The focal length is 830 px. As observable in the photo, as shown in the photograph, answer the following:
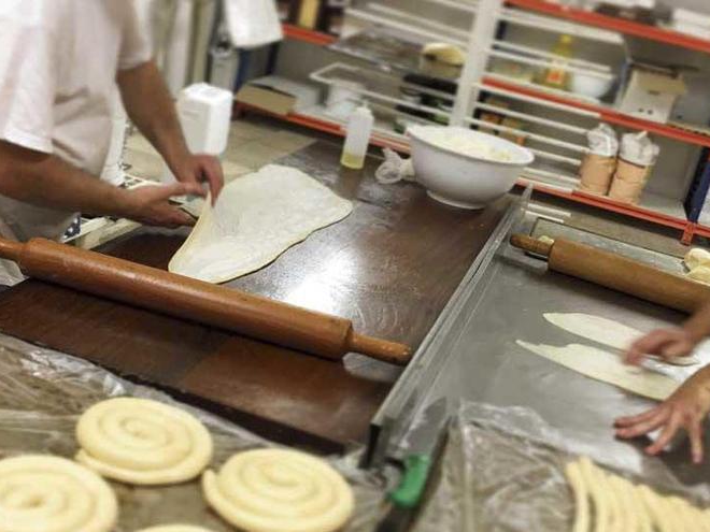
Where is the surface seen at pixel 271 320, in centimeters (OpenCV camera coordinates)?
(-12, 8, 122)

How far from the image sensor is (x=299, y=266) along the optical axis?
1.58m

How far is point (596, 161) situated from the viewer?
4281 mm

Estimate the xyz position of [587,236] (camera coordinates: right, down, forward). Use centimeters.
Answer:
(62, -8, 218)

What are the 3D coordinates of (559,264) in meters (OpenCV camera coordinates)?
(0.46, 0.00, 1.83)

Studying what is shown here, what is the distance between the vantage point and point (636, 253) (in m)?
2.13

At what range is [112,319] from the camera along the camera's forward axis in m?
1.26

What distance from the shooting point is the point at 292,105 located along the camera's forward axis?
4.81m

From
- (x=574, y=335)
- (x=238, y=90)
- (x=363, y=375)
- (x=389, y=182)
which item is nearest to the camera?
(x=363, y=375)

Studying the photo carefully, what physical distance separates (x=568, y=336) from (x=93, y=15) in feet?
3.37

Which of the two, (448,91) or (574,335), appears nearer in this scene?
(574,335)

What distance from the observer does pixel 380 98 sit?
442cm

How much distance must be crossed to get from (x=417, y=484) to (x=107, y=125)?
96 cm

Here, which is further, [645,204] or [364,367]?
[645,204]

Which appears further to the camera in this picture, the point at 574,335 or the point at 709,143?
the point at 709,143

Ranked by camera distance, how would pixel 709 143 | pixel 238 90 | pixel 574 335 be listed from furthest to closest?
1. pixel 238 90
2. pixel 709 143
3. pixel 574 335

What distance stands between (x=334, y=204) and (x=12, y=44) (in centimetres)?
87

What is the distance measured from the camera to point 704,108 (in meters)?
4.59

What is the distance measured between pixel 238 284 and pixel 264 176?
65 cm

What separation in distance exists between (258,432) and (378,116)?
3782 millimetres

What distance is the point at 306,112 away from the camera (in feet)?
15.9

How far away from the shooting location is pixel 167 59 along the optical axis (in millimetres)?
4028

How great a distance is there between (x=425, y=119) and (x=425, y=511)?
371cm
